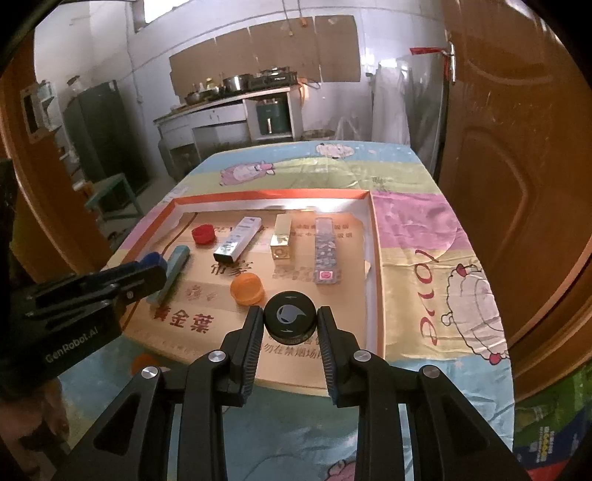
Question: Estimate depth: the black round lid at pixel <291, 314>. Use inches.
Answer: 4.7

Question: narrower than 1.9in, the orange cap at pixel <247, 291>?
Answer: yep

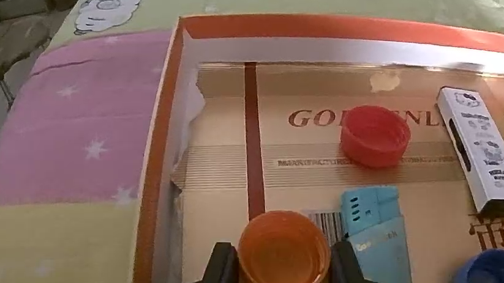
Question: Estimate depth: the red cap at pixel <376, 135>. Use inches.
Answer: 6.2

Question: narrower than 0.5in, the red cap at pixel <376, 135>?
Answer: nope

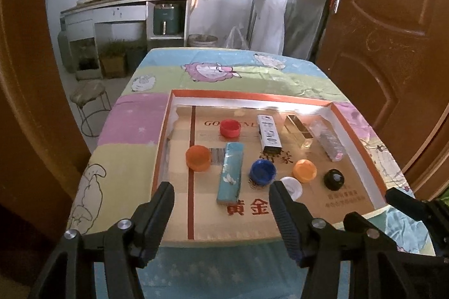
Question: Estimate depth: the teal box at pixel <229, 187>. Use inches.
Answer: 8.0

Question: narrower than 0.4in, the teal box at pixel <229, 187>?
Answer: nope

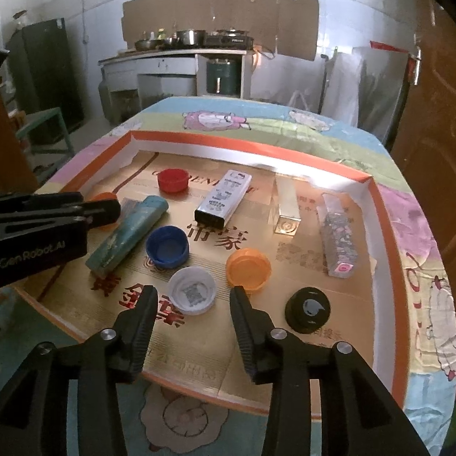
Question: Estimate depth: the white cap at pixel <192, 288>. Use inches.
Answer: 5.7

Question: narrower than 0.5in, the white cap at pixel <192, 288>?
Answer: nope

